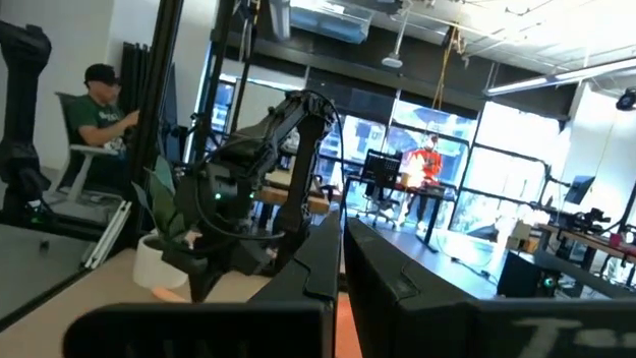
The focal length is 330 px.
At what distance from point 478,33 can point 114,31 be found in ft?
12.991

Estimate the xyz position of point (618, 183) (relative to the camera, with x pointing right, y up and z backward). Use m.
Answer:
(3.325, -0.052, -3.641)

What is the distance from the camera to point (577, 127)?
411.4 centimetres

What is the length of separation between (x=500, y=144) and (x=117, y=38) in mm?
4812

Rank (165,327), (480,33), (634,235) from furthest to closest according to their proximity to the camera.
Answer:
(480,33)
(634,235)
(165,327)

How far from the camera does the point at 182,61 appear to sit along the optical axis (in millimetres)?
3465

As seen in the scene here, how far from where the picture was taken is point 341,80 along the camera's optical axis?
444.7 cm

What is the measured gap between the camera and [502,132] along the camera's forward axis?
14.929 ft

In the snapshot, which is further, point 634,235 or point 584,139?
point 584,139

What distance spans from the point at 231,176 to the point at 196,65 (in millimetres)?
3468

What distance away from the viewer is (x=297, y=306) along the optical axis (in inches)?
1.40

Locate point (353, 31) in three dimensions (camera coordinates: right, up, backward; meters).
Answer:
(0.434, 1.810, -4.033)

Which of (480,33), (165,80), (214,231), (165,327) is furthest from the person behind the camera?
(480,33)

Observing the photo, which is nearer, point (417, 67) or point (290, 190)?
point (290, 190)

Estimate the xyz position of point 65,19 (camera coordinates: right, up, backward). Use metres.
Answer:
(-2.431, 1.532, -3.137)

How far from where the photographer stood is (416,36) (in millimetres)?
4331

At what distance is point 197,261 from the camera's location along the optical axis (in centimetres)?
43.1

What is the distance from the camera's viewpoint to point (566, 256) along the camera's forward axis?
3.263m

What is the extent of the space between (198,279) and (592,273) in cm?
389.9

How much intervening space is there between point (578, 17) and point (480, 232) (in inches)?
108.53

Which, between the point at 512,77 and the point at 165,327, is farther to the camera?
the point at 512,77

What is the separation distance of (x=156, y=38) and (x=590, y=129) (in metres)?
4.935

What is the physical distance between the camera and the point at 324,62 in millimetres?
4402
